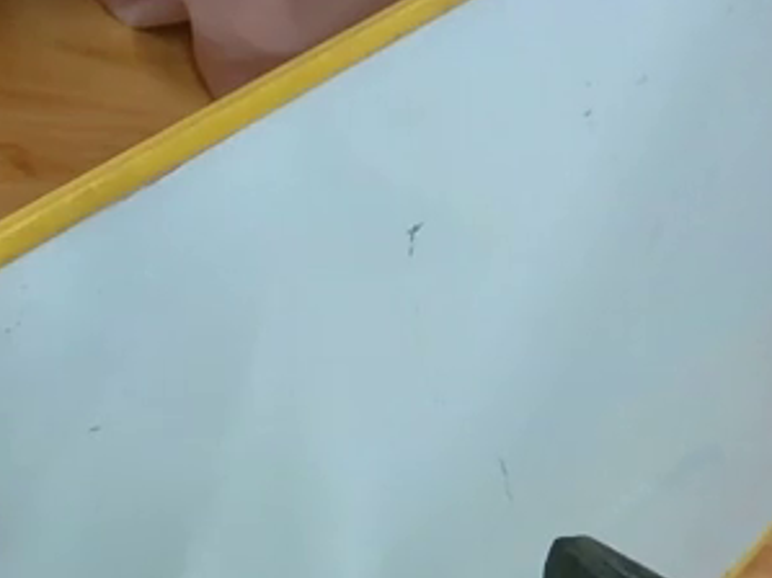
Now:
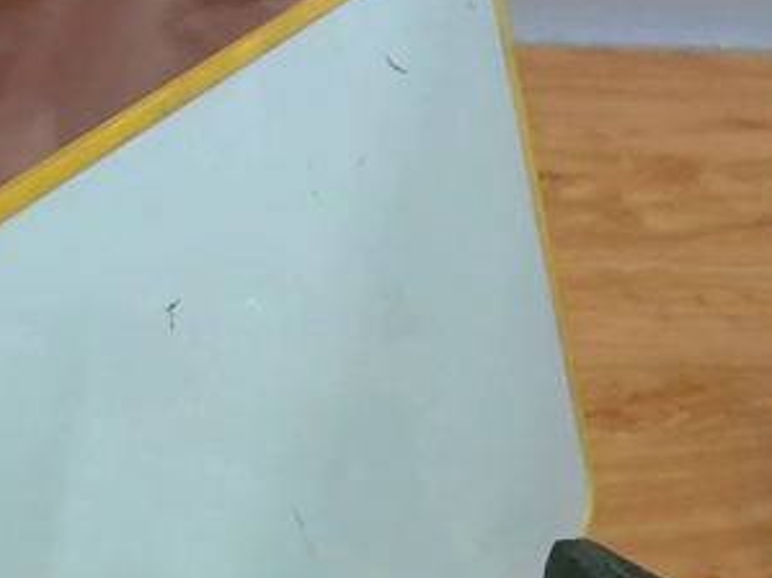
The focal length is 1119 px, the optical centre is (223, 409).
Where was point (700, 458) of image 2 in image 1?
out of view
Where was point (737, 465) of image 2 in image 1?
out of view
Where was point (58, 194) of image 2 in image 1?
[315, 95]
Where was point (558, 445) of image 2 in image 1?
out of view
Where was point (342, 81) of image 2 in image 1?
out of view
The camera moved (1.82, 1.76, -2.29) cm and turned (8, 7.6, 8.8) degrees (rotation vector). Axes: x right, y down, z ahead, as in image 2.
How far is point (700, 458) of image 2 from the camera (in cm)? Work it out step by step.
Same point in image 1: out of view, so can't triangulate
Depth by eye ≈ 59.4 cm
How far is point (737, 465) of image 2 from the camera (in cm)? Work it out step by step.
Same point in image 1: out of view, so can't triangulate
Depth by eye ≈ 59.6 cm
